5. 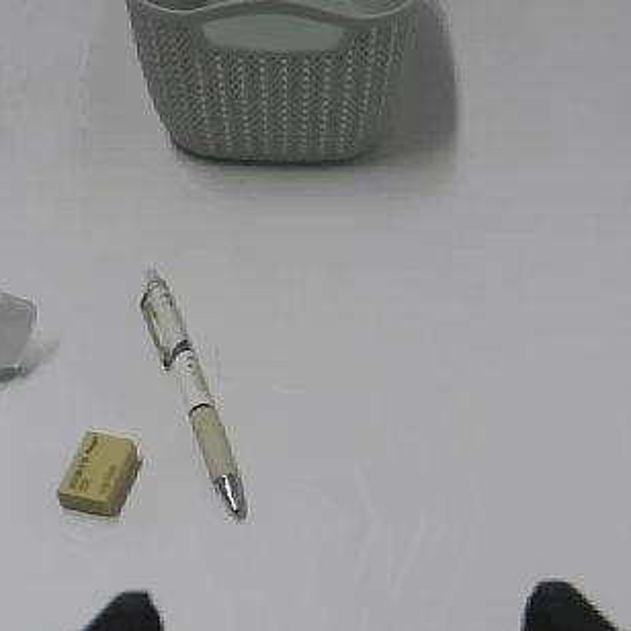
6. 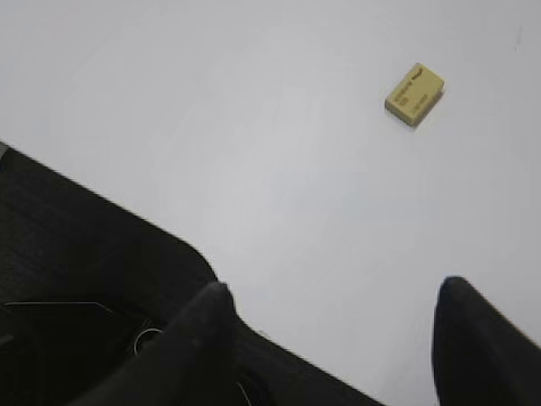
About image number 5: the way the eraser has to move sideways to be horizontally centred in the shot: right.
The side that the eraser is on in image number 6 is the right.
